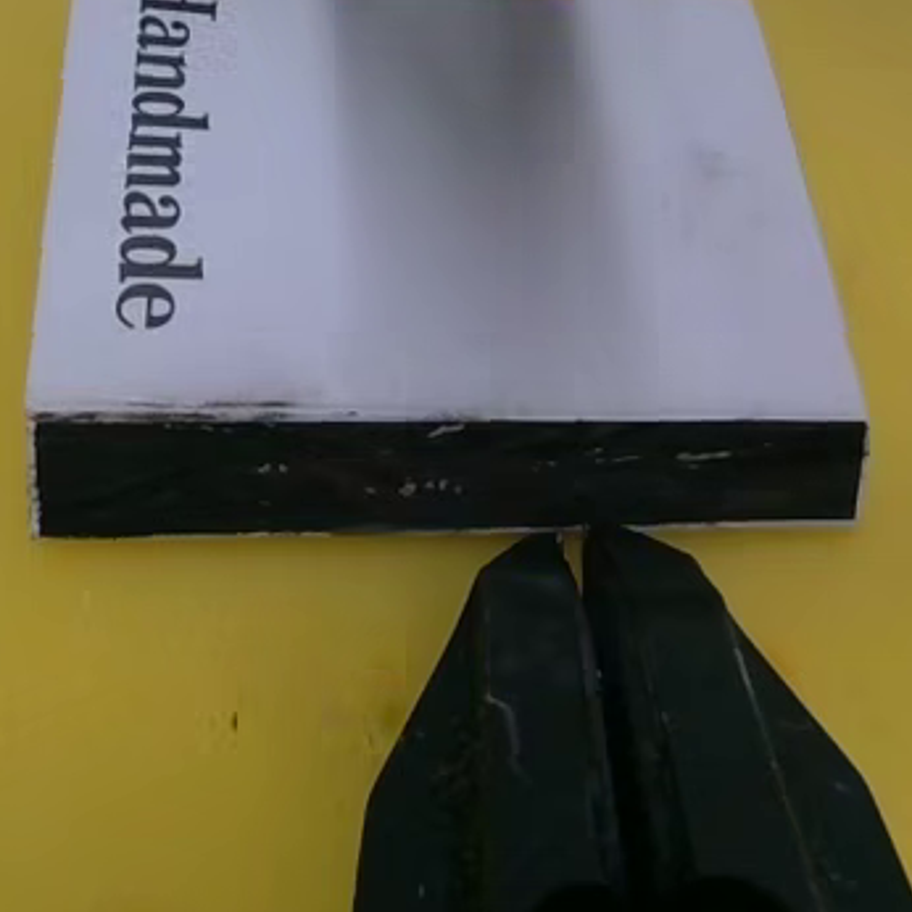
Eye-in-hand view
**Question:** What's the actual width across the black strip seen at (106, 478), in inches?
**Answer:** About 0.4 inches

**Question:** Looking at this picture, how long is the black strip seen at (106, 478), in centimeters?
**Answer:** About 8.0 centimeters

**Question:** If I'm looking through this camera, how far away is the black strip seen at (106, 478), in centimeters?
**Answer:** About 9.2 centimeters

